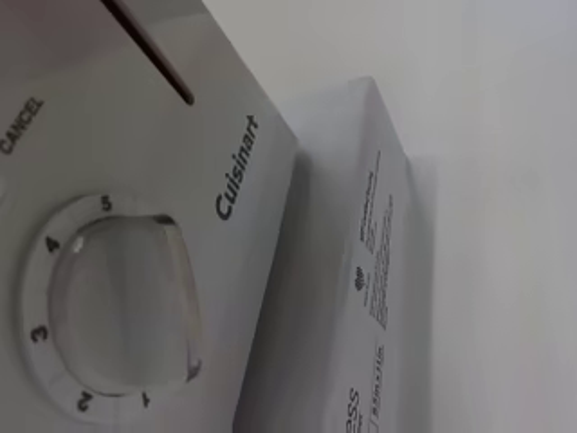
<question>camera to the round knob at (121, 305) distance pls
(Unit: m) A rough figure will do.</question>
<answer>It's about 0.12m away.</answer>
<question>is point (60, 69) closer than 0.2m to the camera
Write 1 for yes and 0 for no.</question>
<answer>1</answer>
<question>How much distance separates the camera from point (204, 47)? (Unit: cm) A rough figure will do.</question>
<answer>17cm or so.</answer>
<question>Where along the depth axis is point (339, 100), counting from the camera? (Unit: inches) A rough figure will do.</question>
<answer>Around 9in.</answer>
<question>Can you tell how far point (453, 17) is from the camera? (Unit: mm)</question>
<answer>It's roughly 307mm from the lens.</answer>
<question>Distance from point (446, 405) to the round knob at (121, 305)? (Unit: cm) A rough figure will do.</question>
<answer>Approximately 12cm.</answer>
